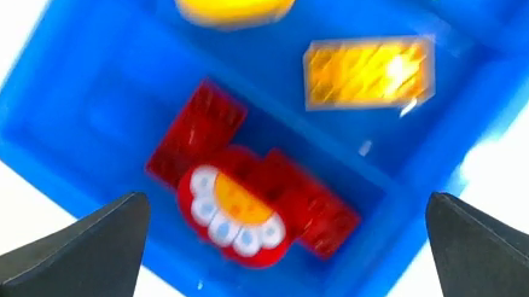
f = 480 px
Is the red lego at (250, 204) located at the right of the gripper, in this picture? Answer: no
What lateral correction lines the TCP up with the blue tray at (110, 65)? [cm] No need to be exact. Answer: left by 11 cm
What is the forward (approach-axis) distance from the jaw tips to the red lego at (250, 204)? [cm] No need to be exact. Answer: roughly 5 cm
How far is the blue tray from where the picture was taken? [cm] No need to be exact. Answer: roughly 28 cm
